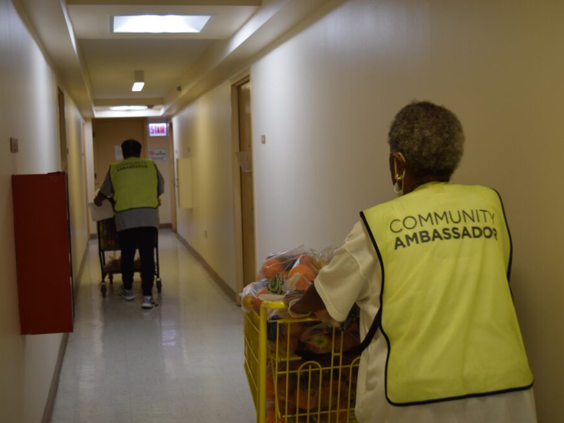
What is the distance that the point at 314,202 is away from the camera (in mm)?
4310

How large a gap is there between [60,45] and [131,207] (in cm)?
213

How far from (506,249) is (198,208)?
26.7 ft

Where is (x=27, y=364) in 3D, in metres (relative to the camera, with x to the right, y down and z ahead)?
(-1.21, 0.73, 3.05)

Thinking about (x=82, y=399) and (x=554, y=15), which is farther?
(x=82, y=399)

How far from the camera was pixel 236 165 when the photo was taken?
6.92m

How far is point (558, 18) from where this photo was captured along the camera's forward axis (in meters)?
1.87

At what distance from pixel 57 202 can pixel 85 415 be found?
65.6 inches

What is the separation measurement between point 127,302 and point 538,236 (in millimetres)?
5702

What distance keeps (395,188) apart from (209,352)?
11.8 ft

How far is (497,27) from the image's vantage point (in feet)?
7.09

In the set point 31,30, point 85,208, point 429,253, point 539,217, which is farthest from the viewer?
point 85,208

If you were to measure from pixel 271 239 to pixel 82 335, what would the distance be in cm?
192

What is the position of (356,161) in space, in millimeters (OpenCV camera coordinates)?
(404, -272, 3527)

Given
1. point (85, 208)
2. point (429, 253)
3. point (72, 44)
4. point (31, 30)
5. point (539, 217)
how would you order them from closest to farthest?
point (429, 253) → point (539, 217) → point (31, 30) → point (72, 44) → point (85, 208)

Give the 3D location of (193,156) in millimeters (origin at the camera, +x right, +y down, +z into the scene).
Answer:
(-1371, -854, 9996)

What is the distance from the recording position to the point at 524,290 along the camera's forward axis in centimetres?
210

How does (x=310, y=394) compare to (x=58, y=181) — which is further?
(x=58, y=181)

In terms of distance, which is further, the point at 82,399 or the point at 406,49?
the point at 82,399

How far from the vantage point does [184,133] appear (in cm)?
1118

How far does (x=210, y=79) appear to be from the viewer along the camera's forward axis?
750 cm

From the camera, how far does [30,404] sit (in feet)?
10.1

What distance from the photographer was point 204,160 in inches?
350
